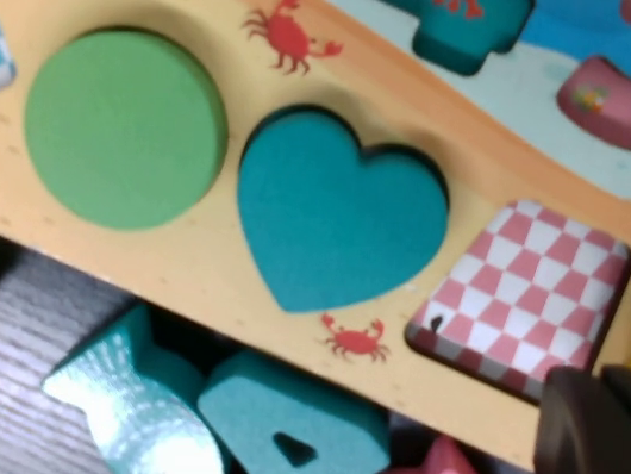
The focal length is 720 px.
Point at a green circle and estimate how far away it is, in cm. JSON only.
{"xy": [124, 123], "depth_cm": 12.1}
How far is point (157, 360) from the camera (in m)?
0.142
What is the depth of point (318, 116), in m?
0.119
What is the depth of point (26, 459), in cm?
16.0
